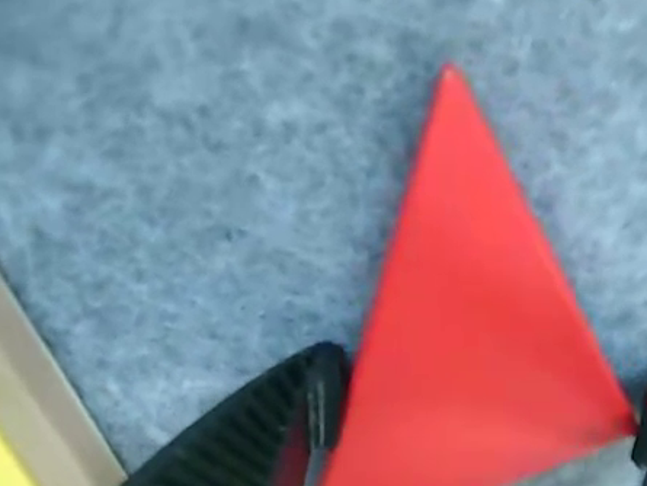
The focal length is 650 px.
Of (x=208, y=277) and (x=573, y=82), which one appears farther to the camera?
(x=208, y=277)

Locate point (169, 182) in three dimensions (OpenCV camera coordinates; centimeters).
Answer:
(-2.4, -1.0, 10.7)

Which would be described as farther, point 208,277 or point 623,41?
point 208,277

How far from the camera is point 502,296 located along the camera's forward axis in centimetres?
10.0

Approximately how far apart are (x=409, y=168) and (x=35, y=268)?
0.066 metres

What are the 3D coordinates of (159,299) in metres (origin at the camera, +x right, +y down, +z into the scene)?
(-0.028, 0.010, 0.116)

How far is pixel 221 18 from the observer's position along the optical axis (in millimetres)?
96

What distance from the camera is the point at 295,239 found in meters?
0.108

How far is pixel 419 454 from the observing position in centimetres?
11.1

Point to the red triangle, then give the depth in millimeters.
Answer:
(467, 313), 102 millimeters

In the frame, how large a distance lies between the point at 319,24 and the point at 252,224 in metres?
0.033

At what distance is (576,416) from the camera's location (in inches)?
4.12

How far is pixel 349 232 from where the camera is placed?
0.349 ft

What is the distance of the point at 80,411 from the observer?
0.124 meters

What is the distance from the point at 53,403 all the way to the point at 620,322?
0.323ft

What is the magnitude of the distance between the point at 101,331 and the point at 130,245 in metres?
0.018

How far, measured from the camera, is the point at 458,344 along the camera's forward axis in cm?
10.4
